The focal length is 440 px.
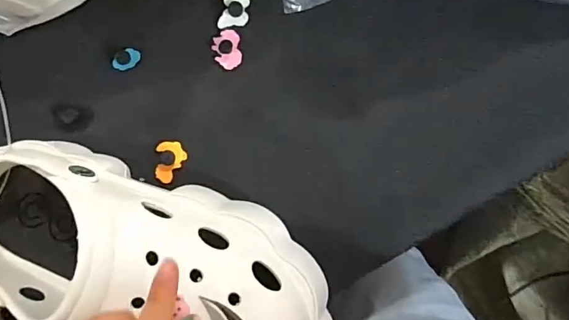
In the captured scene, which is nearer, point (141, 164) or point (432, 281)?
point (141, 164)

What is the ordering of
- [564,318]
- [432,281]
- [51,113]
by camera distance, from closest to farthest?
1. [51,113]
2. [432,281]
3. [564,318]

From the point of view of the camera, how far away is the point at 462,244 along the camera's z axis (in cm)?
65.1

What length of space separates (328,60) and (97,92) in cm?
18.7

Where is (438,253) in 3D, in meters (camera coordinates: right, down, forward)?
(0.231, 0.141, 0.672)

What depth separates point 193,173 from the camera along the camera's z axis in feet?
1.141

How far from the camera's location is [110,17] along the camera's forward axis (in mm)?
356

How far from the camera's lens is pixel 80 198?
26.5 centimetres

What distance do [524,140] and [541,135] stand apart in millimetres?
12

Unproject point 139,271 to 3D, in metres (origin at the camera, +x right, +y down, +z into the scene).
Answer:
(-0.084, 0.064, 0.257)

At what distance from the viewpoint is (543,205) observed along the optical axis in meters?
0.573

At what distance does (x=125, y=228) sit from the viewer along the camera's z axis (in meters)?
0.264

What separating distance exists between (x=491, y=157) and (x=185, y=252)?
9.03 inches

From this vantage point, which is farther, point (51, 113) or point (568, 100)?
point (51, 113)

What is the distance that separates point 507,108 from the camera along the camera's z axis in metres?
0.330

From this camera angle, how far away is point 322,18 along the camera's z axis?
338 millimetres

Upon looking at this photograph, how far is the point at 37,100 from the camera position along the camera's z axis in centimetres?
35.5

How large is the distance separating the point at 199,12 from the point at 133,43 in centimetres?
5.9

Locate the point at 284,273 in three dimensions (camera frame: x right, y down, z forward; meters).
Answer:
(0.000, 0.072, 0.282)

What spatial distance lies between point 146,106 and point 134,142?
30mm

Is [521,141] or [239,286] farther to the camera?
[521,141]

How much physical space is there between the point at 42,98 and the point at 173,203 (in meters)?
0.159

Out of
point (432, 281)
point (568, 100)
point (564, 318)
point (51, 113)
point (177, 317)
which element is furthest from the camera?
point (564, 318)
